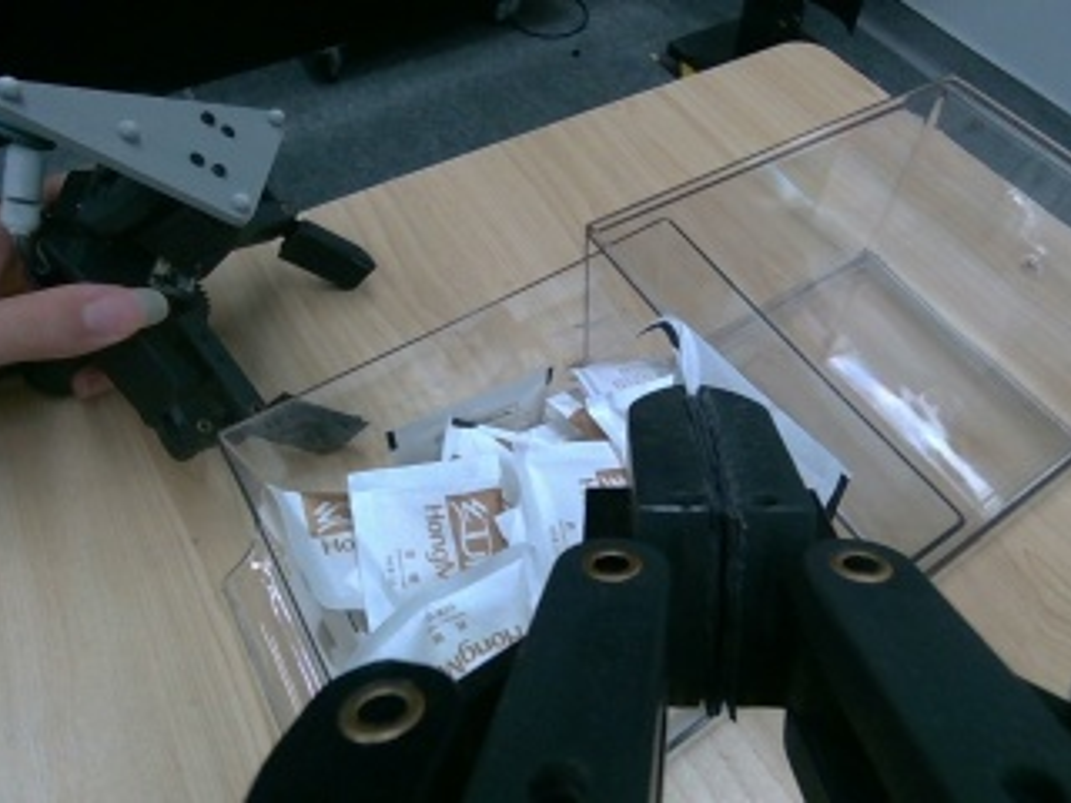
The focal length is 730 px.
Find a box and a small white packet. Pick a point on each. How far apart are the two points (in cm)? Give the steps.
Box: pixel (938, 289), depth ≈ 39.2 cm
Small white packet: pixel (430, 506), depth ≈ 23.9 cm
Difference in the image plane ≈ 25.1 cm
Depth difference = 39.2 - 23.9 = 15.3 cm
Total distance = √(difference in the image plane² + depth difference²) = √(25.1² + 15.3²) = 29.4 cm
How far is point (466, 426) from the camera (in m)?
0.27
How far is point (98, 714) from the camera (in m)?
0.26
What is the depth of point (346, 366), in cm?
34.8
